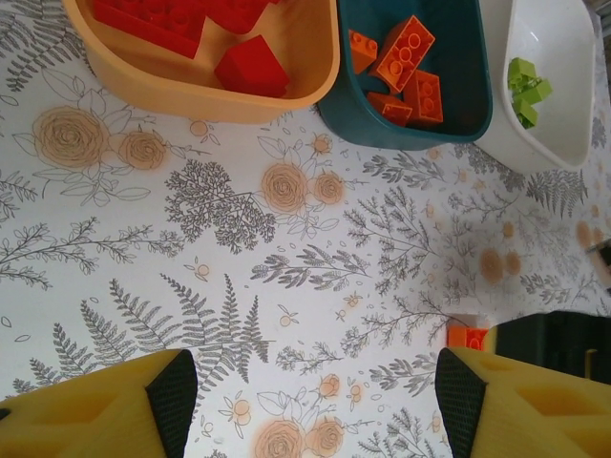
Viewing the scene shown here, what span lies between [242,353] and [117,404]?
207 mm

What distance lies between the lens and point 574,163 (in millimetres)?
409

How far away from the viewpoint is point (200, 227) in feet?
0.855

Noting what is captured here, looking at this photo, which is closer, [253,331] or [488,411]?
[488,411]

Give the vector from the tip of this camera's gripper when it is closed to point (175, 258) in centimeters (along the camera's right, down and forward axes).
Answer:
(-9.2, -1.5, 15.6)

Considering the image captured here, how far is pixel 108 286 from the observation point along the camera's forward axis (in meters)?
0.228

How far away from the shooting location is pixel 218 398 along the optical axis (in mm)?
252

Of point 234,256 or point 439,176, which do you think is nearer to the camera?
point 234,256

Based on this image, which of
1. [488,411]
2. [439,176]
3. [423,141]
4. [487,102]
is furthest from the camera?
[439,176]

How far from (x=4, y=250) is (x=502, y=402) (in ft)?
0.817

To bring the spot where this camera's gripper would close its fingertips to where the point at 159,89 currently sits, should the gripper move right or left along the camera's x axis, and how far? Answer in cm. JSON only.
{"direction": "left", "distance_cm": 8.0}

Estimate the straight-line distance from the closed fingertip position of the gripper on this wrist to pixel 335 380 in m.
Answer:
0.222

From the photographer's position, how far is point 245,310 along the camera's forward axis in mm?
269

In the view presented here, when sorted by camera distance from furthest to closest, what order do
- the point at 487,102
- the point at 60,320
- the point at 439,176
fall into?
the point at 439,176 → the point at 487,102 → the point at 60,320

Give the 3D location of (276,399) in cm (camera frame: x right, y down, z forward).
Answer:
(-2.4, 12.4, 27.1)

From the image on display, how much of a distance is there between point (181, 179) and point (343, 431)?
231 millimetres

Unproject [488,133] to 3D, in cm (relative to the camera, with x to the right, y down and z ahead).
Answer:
(18.7, -10.1, 38.5)

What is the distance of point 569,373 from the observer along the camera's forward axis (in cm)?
24.0

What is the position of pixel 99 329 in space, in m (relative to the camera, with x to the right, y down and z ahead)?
(-0.126, 0.061, 0.223)

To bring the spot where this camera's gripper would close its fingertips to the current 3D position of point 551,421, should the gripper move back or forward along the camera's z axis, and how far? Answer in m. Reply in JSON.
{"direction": "back", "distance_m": 0.036}

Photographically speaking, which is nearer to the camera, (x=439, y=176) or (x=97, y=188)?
(x=97, y=188)

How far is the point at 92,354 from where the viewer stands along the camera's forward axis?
0.219 meters

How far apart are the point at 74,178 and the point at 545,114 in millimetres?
532

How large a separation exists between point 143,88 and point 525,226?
0.443 m

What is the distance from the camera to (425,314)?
35.3 cm

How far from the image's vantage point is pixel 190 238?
25.6 centimetres

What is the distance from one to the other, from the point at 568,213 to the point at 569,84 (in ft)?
0.554
